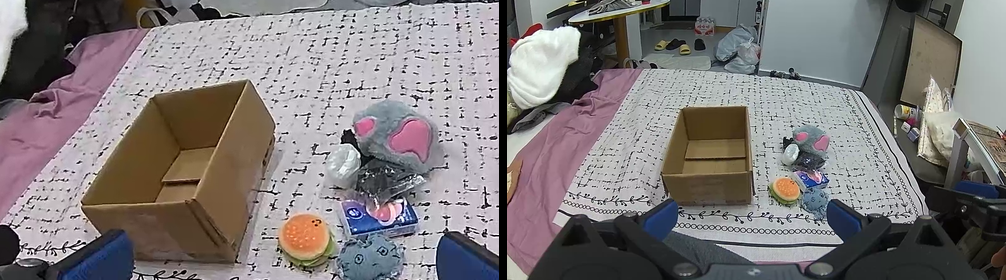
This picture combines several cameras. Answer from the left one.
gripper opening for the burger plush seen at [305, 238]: 5.0 cm
